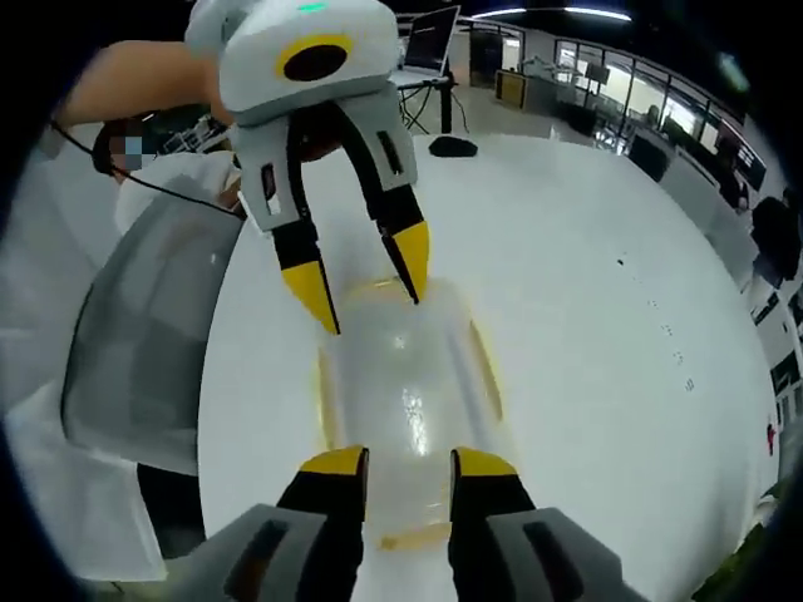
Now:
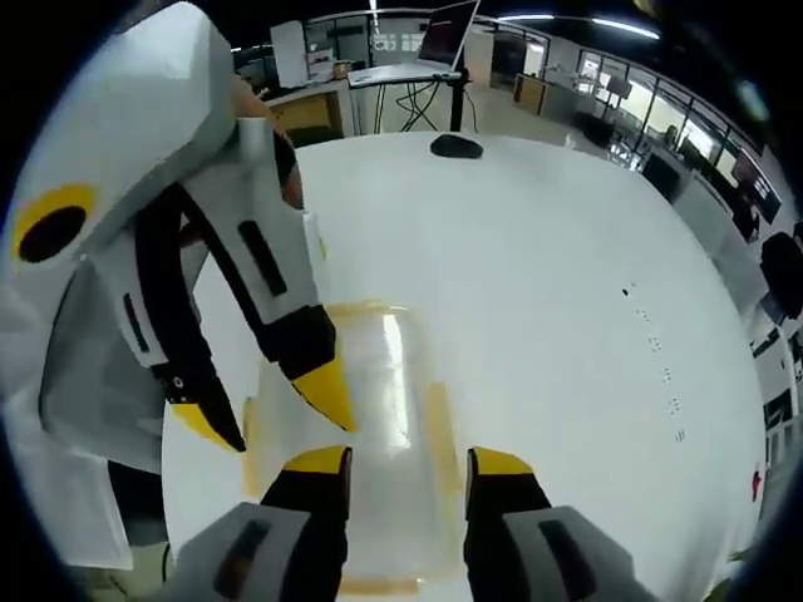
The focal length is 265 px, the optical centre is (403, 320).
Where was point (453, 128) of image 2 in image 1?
[444, 130]
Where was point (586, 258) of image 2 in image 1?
[582, 237]
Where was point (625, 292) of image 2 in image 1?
[620, 262]
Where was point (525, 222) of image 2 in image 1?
[524, 210]
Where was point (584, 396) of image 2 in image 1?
[596, 353]
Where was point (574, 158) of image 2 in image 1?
[562, 148]
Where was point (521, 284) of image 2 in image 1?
[527, 262]
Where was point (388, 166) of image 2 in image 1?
hidden
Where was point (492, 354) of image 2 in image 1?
[511, 321]
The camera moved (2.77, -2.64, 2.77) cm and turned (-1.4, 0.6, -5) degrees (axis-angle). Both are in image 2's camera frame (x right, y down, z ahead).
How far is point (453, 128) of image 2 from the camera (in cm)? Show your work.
Same point in image 1: (444, 130)
Lens distortion: too large to triangulate
Estimated depth ≈ 69.3 cm
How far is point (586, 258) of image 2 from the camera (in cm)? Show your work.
Same point in image 1: (582, 237)
Lens distortion: too large to triangulate
Estimated depth ≈ 29.2 cm
